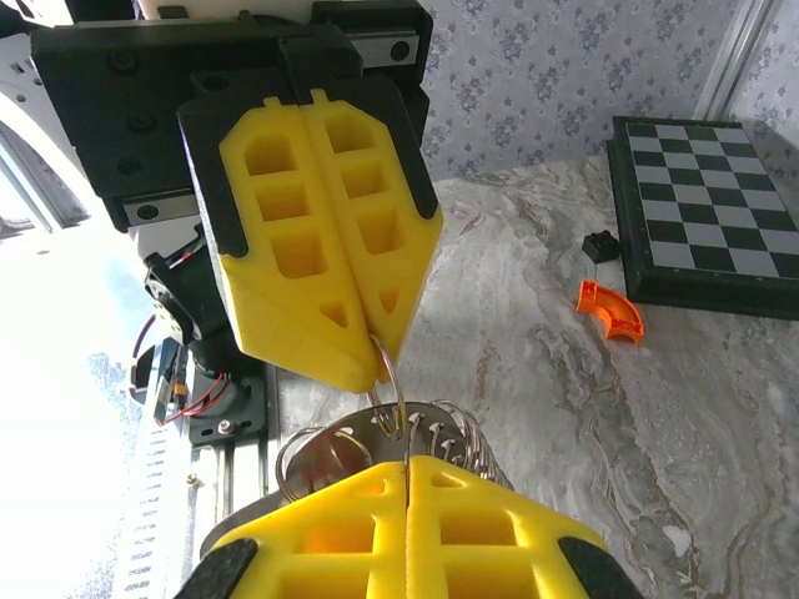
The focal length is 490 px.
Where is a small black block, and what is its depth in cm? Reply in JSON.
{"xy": [603, 248], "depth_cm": 57.4}
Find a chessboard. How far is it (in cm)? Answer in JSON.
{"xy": [708, 236], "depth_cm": 54.0}
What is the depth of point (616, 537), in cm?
36.8
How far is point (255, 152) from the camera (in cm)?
10.6
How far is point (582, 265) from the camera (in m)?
0.578
